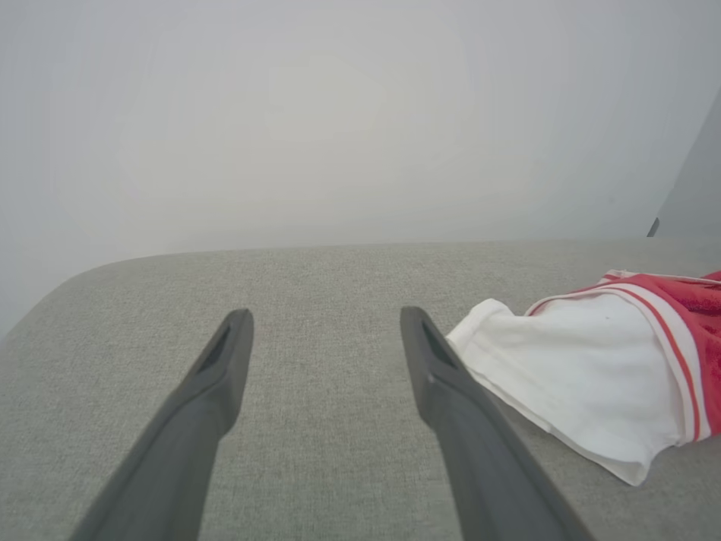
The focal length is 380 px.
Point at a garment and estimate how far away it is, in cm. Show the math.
Position in the image: (646, 363)
Edges: (633, 273), (635, 484)
Size in the image = sqrt((635 - 633)^2 + (484 - 273)^2) = 211 px
Real size ≈ 11.6 cm
Depth = focal length * real size / size in the image = 380 * 11.6 / 211 = 20.9 cm
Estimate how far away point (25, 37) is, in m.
0.47
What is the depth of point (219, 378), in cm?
7.8
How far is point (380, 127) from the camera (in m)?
0.54
